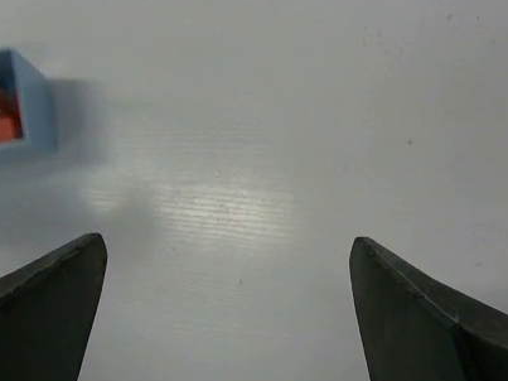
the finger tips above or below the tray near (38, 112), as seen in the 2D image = below
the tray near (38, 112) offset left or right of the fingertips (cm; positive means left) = 16.5
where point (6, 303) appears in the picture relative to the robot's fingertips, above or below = below
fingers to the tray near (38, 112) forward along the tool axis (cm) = 22.3
